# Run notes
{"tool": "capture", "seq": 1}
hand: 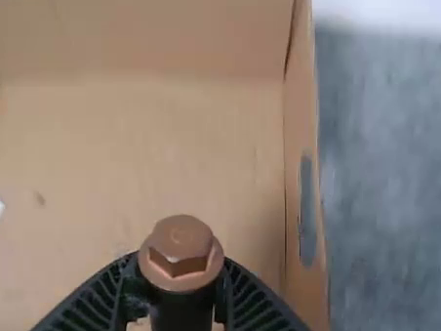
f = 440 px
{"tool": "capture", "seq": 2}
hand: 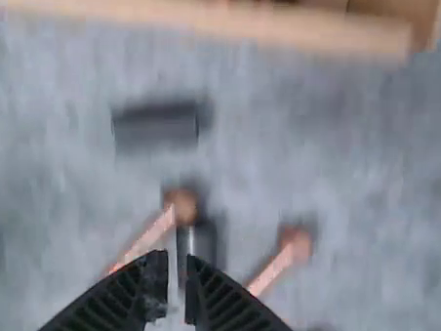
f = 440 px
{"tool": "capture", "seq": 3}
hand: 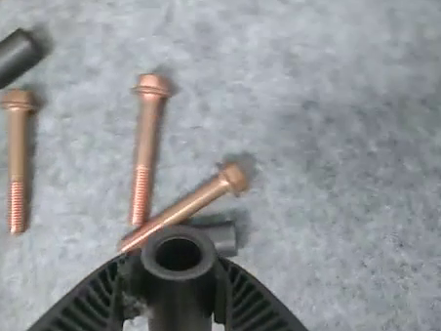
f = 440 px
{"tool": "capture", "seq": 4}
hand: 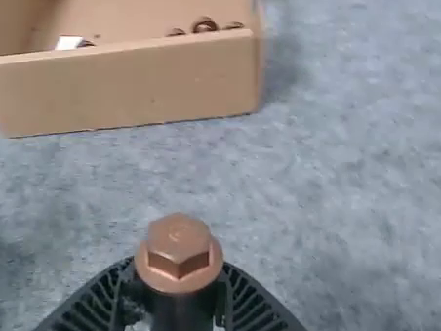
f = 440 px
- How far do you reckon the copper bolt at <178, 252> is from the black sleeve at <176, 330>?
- Approximately 2.5 cm.
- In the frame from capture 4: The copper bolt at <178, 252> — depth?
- Roughly 10.7 cm.
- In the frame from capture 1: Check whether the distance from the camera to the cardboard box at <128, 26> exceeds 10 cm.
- yep
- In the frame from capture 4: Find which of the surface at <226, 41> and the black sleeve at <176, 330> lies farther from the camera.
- Looks like the surface at <226, 41>.
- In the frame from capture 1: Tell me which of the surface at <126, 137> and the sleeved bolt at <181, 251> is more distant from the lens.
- The surface at <126, 137> is further.
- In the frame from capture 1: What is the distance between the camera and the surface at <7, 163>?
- Depth: 22.5 cm.
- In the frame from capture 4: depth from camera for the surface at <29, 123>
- The camera is 30.1 cm from the surface at <29, 123>.
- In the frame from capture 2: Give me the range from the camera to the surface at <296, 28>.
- Approximately 12.0 cm.
